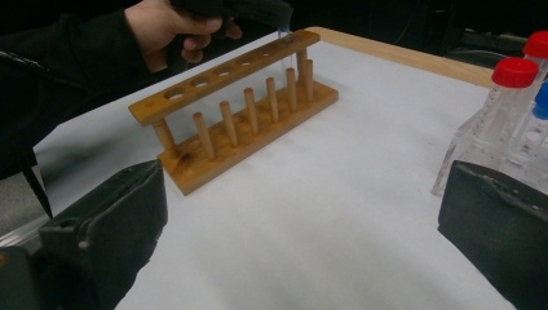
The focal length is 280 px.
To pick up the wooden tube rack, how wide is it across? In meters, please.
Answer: 0.104 m
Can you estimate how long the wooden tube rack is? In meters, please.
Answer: 0.193 m
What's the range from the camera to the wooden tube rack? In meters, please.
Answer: 0.313 m
